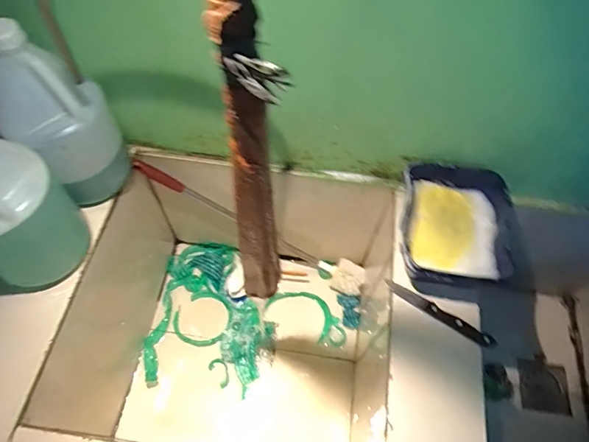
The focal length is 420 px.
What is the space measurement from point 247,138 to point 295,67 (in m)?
0.243

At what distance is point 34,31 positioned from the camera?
2.269 feet

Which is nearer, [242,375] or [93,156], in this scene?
[93,156]

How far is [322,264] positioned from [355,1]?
2.250 feet

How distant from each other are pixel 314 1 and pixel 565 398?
101.5 centimetres

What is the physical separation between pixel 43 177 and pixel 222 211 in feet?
1.363

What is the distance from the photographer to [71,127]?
608 millimetres

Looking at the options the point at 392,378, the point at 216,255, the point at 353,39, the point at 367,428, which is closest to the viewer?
the point at 353,39

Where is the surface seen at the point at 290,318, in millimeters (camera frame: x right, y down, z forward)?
(-10, 238, 1027)

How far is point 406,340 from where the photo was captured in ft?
2.144

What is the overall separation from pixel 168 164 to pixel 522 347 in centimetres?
90.3

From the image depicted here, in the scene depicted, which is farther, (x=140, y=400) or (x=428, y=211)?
(x=140, y=400)

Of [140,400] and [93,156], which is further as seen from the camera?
[140,400]

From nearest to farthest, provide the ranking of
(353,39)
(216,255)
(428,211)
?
(353,39), (428,211), (216,255)

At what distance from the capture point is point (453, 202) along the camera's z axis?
2.270 feet

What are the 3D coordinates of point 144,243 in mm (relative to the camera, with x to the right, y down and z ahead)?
(-371, 56, 1042)

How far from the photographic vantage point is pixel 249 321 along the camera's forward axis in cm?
100.7

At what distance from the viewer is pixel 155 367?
37.62 inches

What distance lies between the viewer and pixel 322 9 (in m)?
0.472

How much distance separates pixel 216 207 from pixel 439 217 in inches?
19.20

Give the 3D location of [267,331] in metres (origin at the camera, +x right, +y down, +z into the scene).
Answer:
(-0.064, 0.260, 0.993)

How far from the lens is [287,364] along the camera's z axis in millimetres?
980

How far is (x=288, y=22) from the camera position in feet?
1.511
